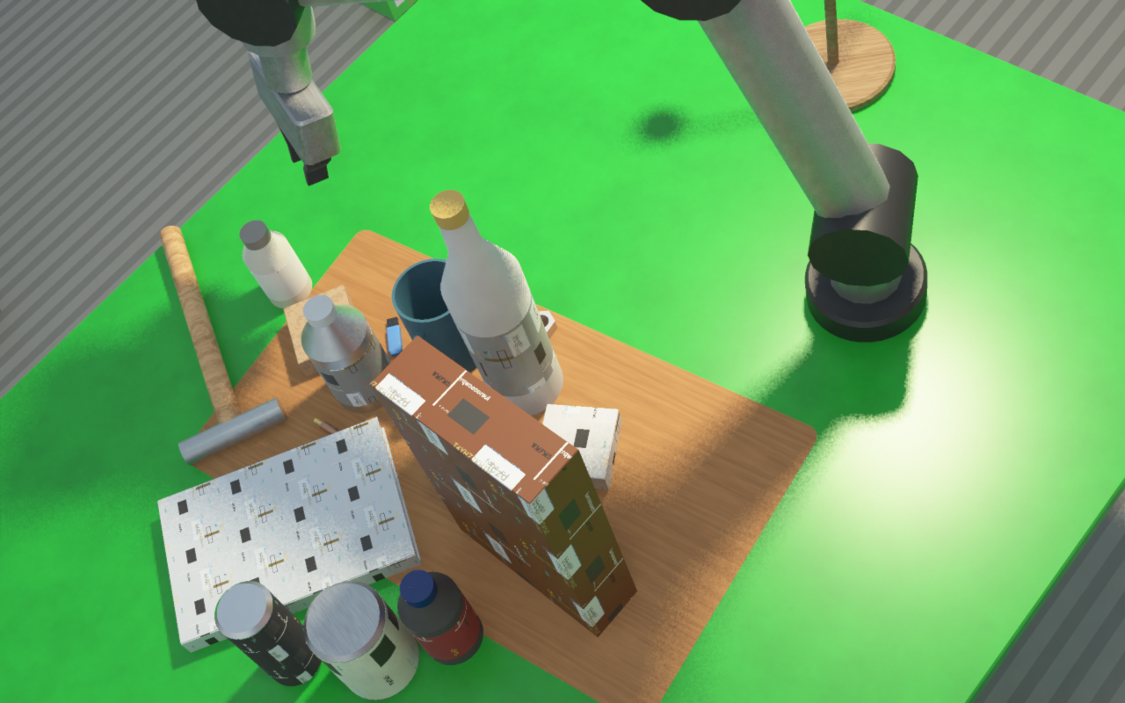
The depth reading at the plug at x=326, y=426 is one hundred forty-four centimetres.
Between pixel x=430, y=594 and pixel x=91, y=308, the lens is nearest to pixel x=430, y=594.
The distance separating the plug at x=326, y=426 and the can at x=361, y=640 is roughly thirty centimetres.
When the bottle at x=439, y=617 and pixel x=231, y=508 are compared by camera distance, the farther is pixel x=231, y=508.
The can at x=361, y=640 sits one hundred nineteen centimetres from the camera.
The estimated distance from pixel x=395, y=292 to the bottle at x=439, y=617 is thirty-four centimetres.
